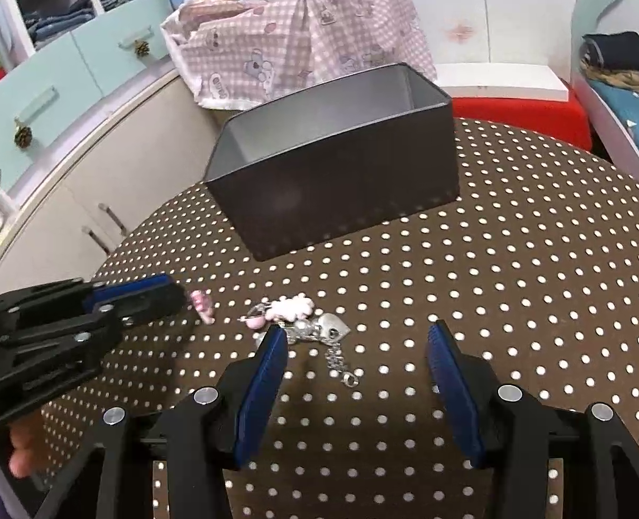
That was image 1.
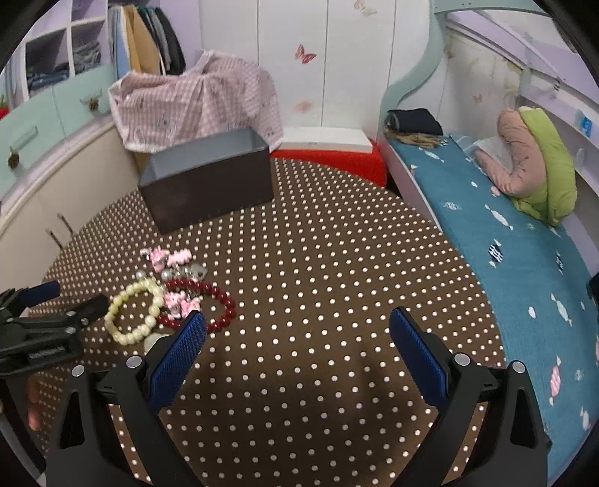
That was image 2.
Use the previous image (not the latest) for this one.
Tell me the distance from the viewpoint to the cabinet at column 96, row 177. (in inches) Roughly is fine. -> Estimated at 25 in.
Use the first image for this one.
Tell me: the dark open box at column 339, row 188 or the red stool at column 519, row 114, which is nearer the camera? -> The dark open box.
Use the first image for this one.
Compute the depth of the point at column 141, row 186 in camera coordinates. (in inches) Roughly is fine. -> Estimated at 29 in.
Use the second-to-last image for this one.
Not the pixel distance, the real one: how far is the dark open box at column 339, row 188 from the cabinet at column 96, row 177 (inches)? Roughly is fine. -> Around 28 in, point to point.
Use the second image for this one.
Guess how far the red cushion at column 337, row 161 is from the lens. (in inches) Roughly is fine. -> Close to 47 in.
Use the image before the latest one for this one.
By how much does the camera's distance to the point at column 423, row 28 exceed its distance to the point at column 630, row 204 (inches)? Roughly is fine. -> About 37 in further away.
